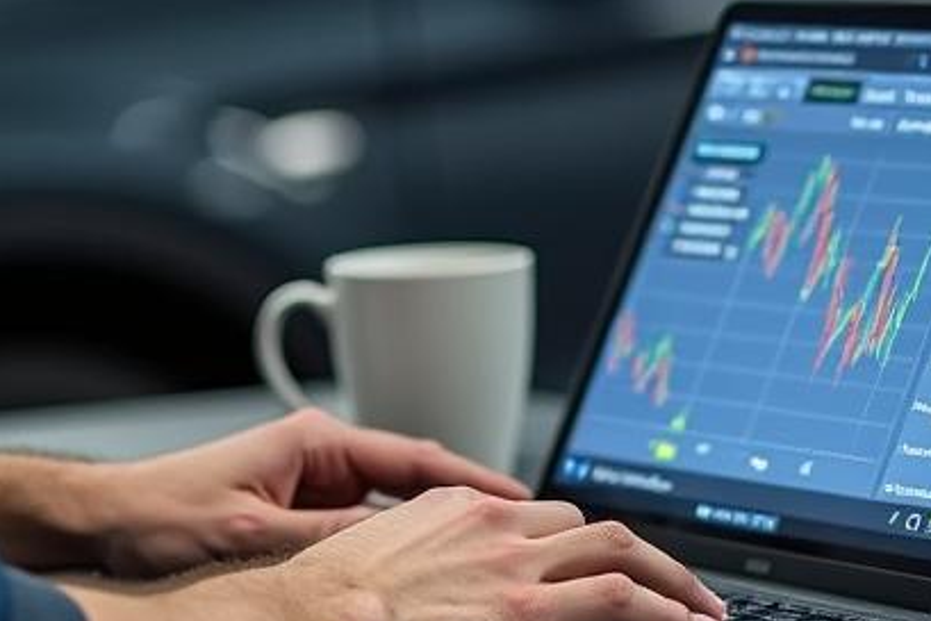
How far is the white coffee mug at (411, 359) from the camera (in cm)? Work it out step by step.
Endpoints: (254, 356), (534, 356)
Physical size ≈ 16.0 cm
Size in the image = 534 - 254 = 280 px
Focal length ≈ 3570 px
Distance from the camera = focal length × physical size / size in the image = 3570 × 16.0 / 280 = 204.0 cm
